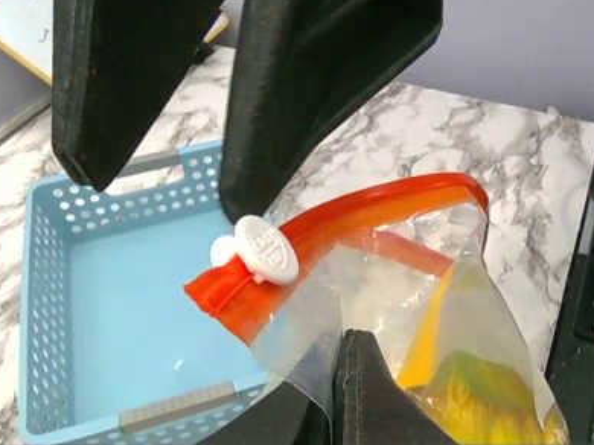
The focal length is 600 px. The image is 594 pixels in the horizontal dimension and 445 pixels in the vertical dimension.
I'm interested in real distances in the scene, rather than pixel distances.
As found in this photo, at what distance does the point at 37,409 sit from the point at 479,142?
1.821 ft

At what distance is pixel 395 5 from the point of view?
0.496 ft

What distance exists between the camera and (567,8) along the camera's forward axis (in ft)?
2.341

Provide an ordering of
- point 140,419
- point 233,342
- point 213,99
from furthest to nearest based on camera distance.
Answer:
point 213,99, point 233,342, point 140,419

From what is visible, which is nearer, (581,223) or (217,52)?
(581,223)

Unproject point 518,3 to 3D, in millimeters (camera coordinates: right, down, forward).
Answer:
(278, -274, 740)

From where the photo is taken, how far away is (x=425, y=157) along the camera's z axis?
0.719 m

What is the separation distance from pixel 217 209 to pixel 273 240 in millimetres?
537

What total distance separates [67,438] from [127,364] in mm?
134

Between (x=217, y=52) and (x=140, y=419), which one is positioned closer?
(x=140, y=419)

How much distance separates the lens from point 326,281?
137 millimetres

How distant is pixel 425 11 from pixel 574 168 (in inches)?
23.87

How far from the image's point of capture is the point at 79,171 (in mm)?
135

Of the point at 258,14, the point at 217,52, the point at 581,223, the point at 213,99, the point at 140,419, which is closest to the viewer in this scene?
the point at 258,14

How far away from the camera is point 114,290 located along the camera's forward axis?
0.604 m

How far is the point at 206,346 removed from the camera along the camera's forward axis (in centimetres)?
54.6

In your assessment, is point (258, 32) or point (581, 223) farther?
point (581, 223)

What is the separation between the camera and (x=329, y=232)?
5.83 inches

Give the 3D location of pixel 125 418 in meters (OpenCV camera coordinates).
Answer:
(-0.113, 0.130, 0.402)

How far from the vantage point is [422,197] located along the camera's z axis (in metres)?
0.167

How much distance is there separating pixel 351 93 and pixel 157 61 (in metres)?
0.047

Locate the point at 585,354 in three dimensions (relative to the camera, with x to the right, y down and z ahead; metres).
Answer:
(0.257, 0.117, 0.498)

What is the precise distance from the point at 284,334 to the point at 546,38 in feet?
2.491
